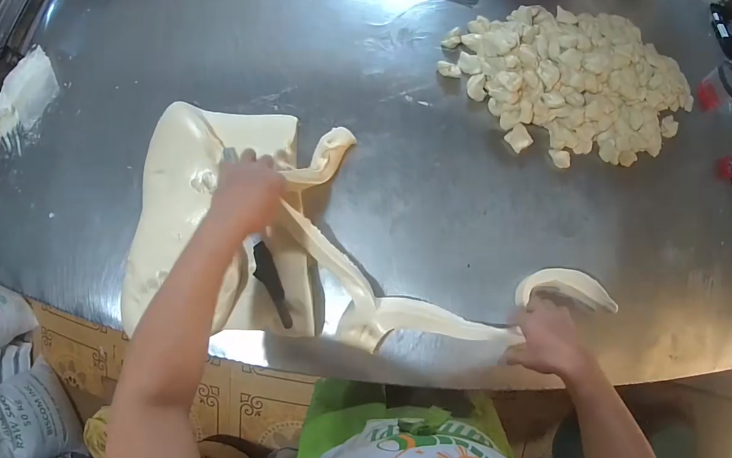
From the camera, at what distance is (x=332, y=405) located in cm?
65.5

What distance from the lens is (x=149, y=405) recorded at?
0.278 metres

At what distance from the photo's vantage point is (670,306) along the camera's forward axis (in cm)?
59.2

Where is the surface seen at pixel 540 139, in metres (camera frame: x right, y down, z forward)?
(0.320, -0.167, 0.631)

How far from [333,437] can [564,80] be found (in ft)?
2.386

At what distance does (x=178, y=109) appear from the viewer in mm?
565

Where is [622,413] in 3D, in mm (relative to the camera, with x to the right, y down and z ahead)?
(323, 238, 355)

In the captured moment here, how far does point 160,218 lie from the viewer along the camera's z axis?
0.540m

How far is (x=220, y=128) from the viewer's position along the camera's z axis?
587mm

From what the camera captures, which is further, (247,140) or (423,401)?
(423,401)

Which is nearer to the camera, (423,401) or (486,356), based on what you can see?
(486,356)

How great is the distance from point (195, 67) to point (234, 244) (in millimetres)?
436

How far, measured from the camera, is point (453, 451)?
32.8cm

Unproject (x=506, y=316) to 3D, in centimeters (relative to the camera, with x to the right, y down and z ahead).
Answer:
(23.6, 14.8, 59.4)

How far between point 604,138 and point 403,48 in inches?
17.06

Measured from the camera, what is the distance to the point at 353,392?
2.231ft

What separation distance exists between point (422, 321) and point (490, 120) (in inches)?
14.67

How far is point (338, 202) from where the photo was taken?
615 mm

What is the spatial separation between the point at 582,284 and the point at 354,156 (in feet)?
1.510

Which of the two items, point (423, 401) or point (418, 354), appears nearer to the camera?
point (418, 354)

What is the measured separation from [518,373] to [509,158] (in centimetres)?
37.7
